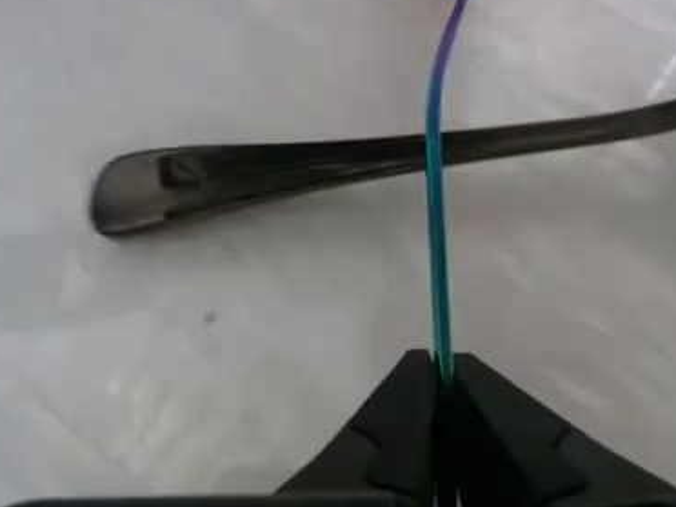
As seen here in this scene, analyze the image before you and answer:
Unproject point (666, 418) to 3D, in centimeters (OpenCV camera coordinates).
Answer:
(6.8, 3.4, 11.4)

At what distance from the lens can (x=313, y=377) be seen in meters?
0.134

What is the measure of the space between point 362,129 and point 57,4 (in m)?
0.112

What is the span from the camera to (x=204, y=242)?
15.3 cm

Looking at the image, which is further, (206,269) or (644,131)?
(206,269)

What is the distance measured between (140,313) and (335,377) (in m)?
0.053

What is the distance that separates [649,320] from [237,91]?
12.1cm

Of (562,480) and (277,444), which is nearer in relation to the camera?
(562,480)

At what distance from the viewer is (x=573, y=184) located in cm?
13.6

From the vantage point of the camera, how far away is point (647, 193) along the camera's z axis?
0.429 ft

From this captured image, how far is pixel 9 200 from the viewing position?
172mm

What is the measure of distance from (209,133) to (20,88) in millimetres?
65

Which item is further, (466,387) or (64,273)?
(64,273)

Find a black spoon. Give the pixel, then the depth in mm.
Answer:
(526, 133), 129 mm

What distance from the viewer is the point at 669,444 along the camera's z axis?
0.370 feet

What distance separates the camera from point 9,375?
0.502 ft

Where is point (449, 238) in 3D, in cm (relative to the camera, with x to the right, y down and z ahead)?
(2.7, -0.3, 13.8)

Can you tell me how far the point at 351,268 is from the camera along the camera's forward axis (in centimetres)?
14.1
